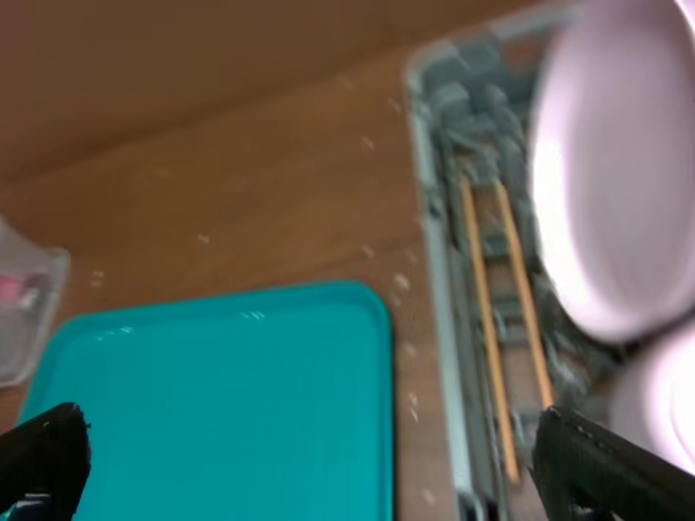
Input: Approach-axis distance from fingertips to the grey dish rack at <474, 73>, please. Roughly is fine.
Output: Approximately 35 cm
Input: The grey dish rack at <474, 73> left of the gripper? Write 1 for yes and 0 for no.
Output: 0
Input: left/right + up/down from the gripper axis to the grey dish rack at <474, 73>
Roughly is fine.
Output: 13 cm right, then 5 cm up
